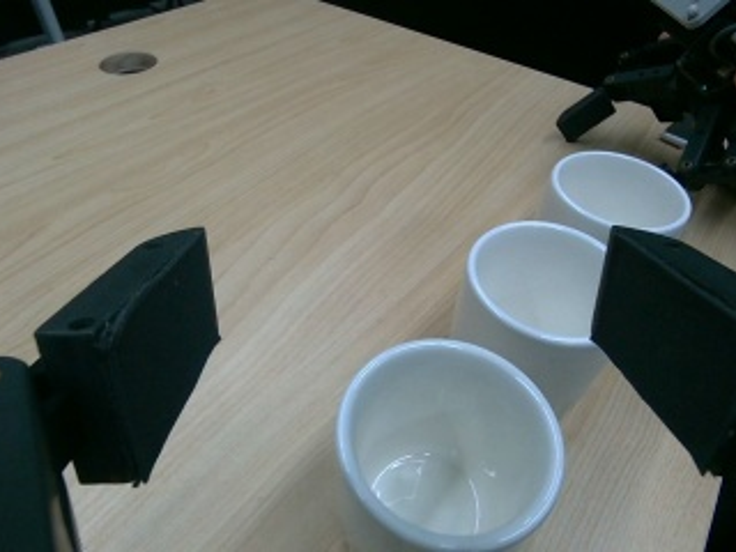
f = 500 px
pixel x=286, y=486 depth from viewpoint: 19.5 cm
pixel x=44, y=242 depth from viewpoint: 28.5 cm
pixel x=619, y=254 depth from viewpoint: 9.4 cm
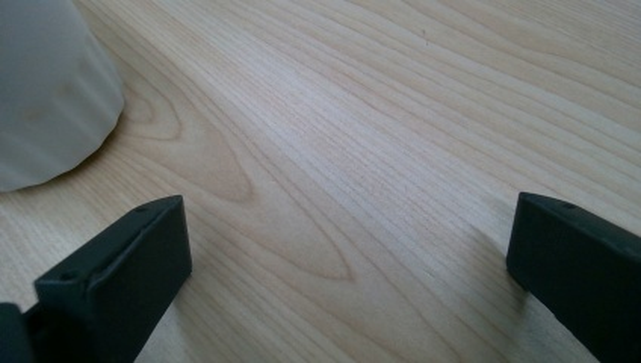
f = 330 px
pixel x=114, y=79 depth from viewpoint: 11.8 cm
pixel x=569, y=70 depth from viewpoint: 13.3 cm
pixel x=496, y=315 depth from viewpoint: 8.9 cm
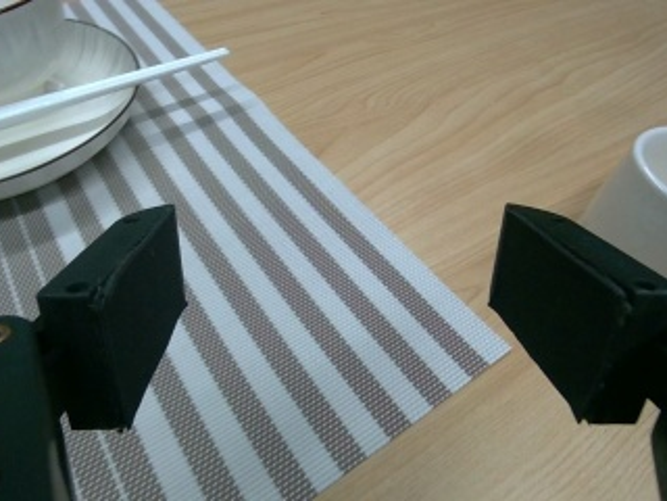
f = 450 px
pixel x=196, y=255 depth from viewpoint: 22.4 cm
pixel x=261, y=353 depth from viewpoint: 19.4 cm
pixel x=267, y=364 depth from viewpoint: 19.1 cm
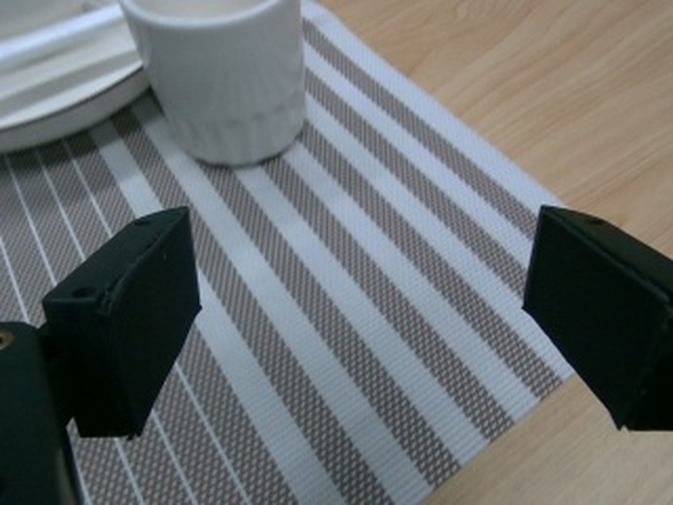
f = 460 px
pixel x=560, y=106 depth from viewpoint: 22.6 cm
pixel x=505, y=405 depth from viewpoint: 14.6 cm
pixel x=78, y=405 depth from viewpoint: 7.4 cm
